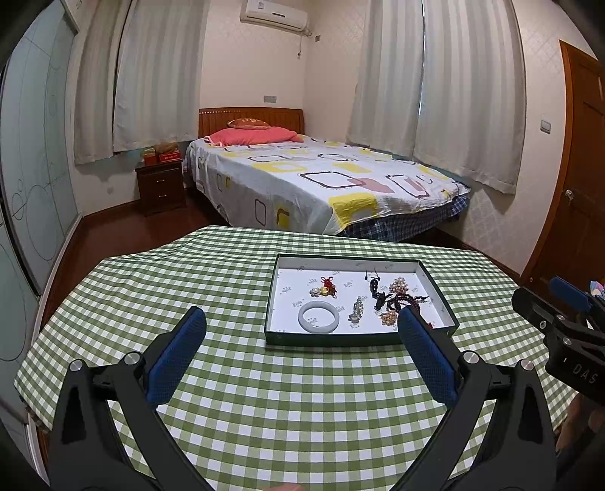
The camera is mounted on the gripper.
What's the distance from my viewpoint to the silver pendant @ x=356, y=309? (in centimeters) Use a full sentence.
The silver pendant @ x=356, y=309 sits 40.2 cm from the camera.
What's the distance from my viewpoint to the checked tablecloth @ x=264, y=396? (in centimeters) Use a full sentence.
The checked tablecloth @ x=264, y=396 sits 25.2 cm from the camera.
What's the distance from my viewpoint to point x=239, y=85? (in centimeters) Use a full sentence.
Point x=239, y=85 sits 211.8 cm from the camera.
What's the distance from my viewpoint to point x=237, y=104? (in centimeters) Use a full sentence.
Point x=237, y=104 sits 222.1 cm from the camera.
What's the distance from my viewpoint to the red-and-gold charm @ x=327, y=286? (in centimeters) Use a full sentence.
The red-and-gold charm @ x=327, y=286 sits 45.1 cm from the camera.
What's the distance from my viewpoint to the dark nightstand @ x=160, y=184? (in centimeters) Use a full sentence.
The dark nightstand @ x=160, y=184 sits 179.2 cm from the camera.
